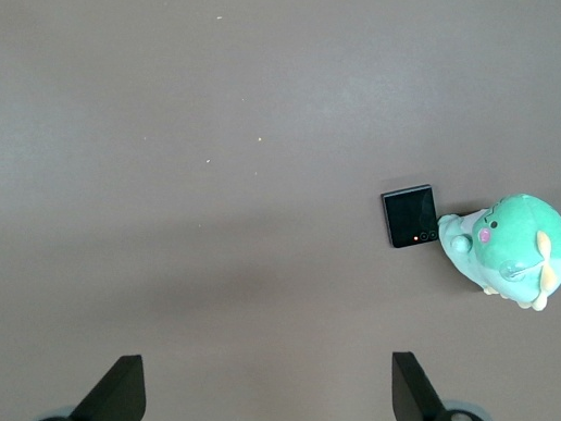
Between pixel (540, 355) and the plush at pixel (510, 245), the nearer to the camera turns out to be the plush at pixel (510, 245).
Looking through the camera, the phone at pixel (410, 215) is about 24.0 inches away.
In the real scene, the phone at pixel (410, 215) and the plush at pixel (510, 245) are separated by 6.9 inches, point to point.
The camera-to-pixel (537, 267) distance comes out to 17.2 inches.
